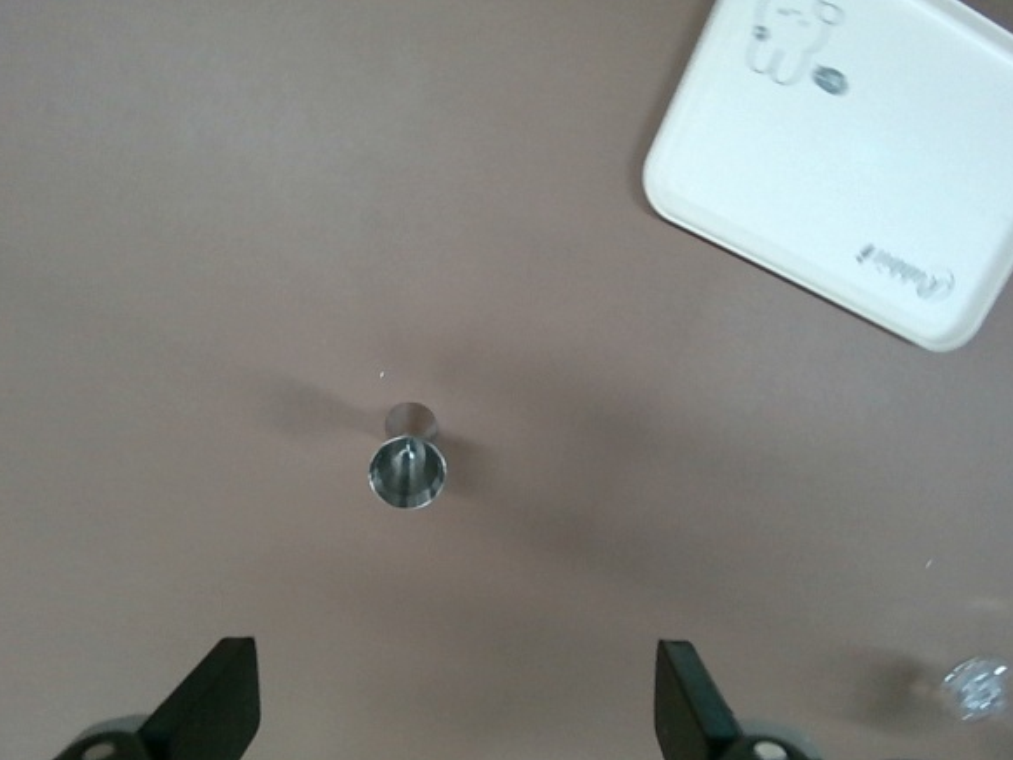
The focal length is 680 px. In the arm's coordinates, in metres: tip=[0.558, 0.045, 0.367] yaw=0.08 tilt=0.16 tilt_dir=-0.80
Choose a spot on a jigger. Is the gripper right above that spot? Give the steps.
Jigger: pixel (408, 466)
Going straight down, the gripper lands at: (437, 406)
Gap right in the picture ≈ -0.021 m
Gap up in the picture ≈ -0.018 m
Picture right, in the arm's axes = (cos(yaw), sin(yaw)) = (cos(0.08), sin(0.08)) = (0.997, 0.080)
Picture up, in the arm's axes = (-sin(yaw), cos(yaw)) = (-0.080, 0.997)
Move = gap right * picture right + gap up * picture up = -0.021 * (0.997, 0.080) + (-0.018) * (-0.080, 0.997) = (-0.019, -0.020) m
Target = tip + move = (0.558, 0.045) + (-0.019, -0.020) = (0.539, 0.025) m
Length of the move = sqrt((-0.019)^2 + (-0.020)^2) = 0.028 m
Lined up (within 0.02 m)? 0.028 >= 0.02, so no
